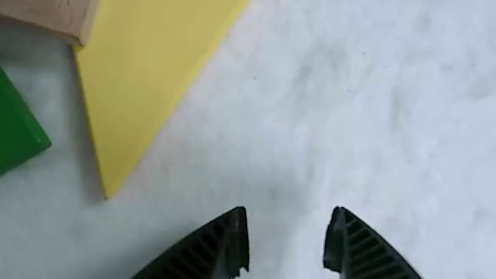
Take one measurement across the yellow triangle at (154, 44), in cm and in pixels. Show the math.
Physical size ≈ 3.2 cm
Opposite edges: (99, 6), (196, 73)
Apparent size = √((196 − 99)² + (73 − 6)²) = 118 px
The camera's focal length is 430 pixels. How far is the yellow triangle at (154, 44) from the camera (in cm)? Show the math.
Distance from the camera = focal length × physical size / apparent size = 430 × 3.2 / 118 = 11.7 cm
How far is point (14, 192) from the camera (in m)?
0.115
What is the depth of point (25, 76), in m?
0.117
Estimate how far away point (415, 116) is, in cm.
14.1
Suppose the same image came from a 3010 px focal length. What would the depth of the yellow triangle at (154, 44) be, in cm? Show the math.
Distance from the camera = focal length × physical size / apparent size = 3010 × 3.2 / 118 = 81.6 cm
